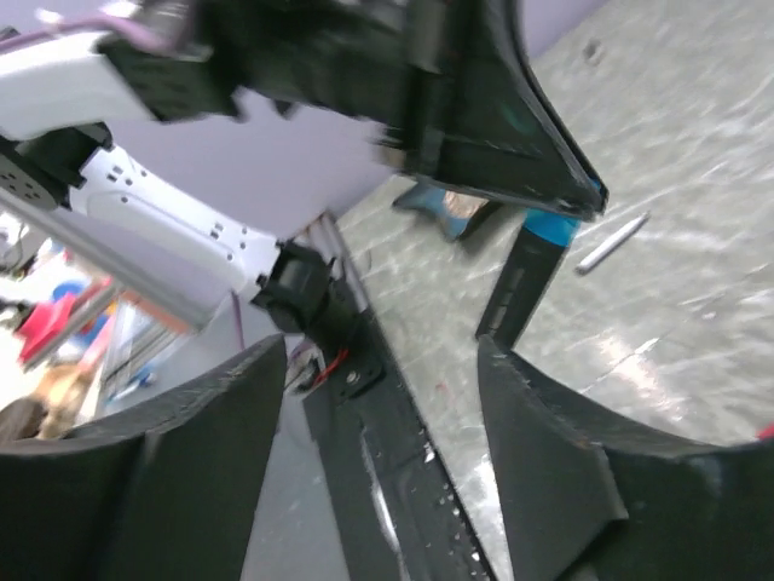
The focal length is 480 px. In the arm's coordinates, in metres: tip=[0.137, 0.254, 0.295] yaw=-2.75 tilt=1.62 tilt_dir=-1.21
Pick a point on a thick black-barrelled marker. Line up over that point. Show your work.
Thick black-barrelled marker: pixel (544, 239)
Where the gripper would land: (620, 553)
Error right in the picture ≈ 0.046 m (measured in the arm's xy plane; from this camera angle, the point appears left of the landing spot)
Error up in the picture ≈ 0.089 m
Picture right, in the arm's axes = (cos(yaw), sin(yaw)) = (cos(-2.75), sin(-2.75)) = (-0.924, -0.382)
Picture up, in the arm's axes = (-sin(yaw), cos(yaw)) = (0.382, -0.924)
Move = error right × picture right + error up × picture up = 0.046 × (-0.924, -0.382) + 0.089 × (0.382, -0.924) = (-0.009, -0.100) m
Goal = tip + move = (0.137, 0.254) + (-0.009, -0.100) = (0.128, 0.154) m
Length of the move = √((-0.009)² + (-0.100)²) = 0.100 m
Lined up before the move (within 0.02 m)? 0.100 ≥ 0.02, so no
